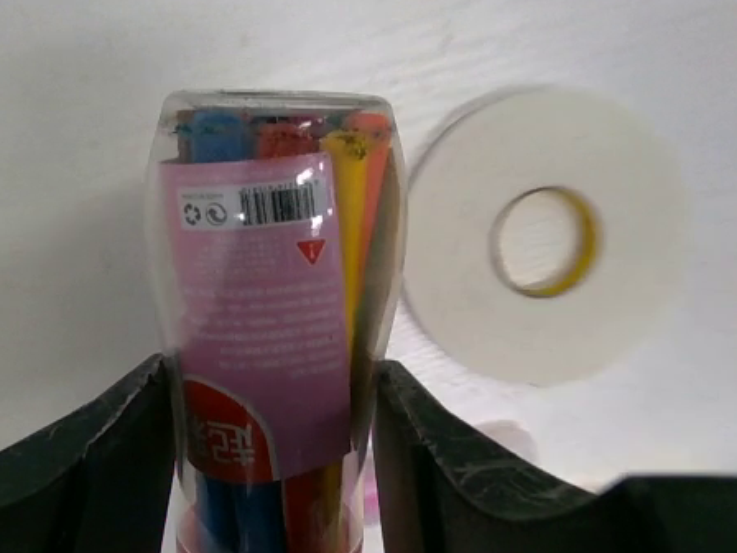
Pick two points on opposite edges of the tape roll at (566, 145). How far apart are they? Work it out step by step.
Actual size ≈ 11.1 cm
Edge pixels: (545, 89), (545, 384)
Apparent size = 384 - 89 = 295 px
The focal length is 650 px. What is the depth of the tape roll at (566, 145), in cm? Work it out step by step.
Depth = focal length * actual size / apparent size = 650 * 11.1 / 295 = 24.5 cm
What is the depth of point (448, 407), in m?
0.257
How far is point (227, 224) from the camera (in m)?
0.113
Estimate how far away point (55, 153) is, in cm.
22.8
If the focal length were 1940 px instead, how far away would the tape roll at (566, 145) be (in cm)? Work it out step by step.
Depth = focal length * actual size / apparent size = 1940 * 11.1 / 295 = 73.0 cm
